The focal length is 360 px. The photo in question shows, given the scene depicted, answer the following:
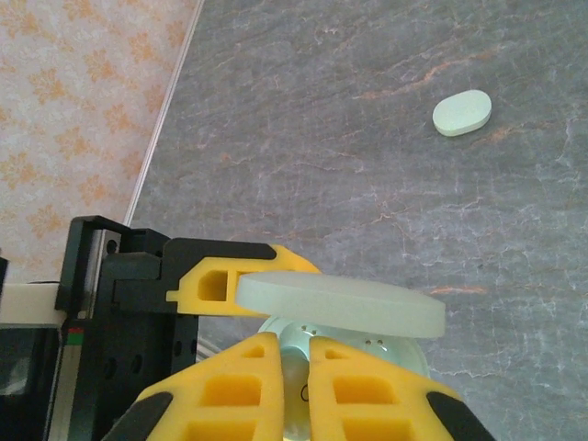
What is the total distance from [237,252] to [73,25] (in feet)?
2.137

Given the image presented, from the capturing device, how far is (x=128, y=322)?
12.8 centimetres

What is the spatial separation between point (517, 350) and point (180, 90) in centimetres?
63.6

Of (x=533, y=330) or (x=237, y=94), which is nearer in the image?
(x=533, y=330)

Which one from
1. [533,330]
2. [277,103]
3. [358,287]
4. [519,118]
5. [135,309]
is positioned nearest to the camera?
[358,287]

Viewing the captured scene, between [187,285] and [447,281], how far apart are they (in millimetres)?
334

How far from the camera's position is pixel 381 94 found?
462 millimetres

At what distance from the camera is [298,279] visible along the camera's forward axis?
10.2 centimetres

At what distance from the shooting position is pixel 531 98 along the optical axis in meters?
0.379

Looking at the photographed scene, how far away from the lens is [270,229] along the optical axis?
50.5cm

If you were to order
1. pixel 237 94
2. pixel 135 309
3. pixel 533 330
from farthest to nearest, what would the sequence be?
1. pixel 237 94
2. pixel 533 330
3. pixel 135 309

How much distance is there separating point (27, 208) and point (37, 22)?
0.942ft

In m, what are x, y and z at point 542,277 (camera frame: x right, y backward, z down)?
(0.239, -0.347, 0.058)

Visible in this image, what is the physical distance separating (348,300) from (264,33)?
1.938ft

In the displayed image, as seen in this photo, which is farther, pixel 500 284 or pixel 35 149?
pixel 35 149

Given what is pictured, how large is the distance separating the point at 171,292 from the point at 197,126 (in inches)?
21.32

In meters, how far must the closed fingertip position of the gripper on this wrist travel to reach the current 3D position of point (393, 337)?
0.036

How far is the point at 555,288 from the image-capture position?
1.118 ft

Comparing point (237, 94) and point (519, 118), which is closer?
point (519, 118)

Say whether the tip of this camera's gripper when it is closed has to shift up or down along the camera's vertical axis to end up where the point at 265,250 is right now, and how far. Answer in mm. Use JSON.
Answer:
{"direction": "up", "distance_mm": 23}

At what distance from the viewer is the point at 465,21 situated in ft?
1.405

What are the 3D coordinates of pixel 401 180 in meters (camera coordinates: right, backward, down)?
(0.124, -0.430, -0.044)

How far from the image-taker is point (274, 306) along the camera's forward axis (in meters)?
0.092

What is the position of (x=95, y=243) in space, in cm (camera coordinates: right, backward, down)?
(-7.6, -13.3, 1.0)

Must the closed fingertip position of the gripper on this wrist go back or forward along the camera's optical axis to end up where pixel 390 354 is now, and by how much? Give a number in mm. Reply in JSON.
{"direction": "forward", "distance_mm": 20}

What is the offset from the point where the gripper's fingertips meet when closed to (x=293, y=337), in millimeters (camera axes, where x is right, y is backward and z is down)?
(-2, -16, 1)

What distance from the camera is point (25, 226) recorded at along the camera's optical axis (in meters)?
0.587
